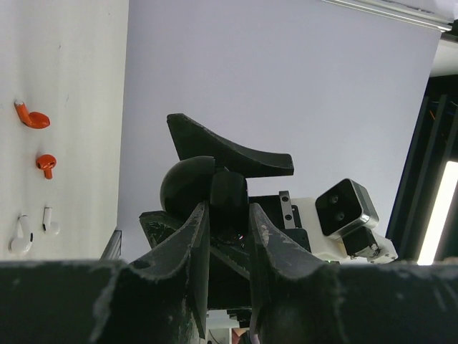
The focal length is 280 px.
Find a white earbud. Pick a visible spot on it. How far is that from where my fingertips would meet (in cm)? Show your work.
Where the fingertips would meet: at (229, 207), depth ~ 14.9 cm
White earbud: at (21, 245), depth ~ 22.7 cm
Ahead = object depth - fingertip depth = 22.7 - 14.9 = 7.8 cm
Right of the fingertips ~ -17.2 cm
Down from the fingertips ~ 4.2 cm
Straight-line distance = sqrt(ahead**2 + right**2 + down**2) = sqrt(7.8**2 + (-17.2)**2 + 4.2**2) = 19.3 cm
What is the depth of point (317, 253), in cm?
22.6
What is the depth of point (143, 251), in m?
0.836
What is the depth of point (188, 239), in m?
0.094
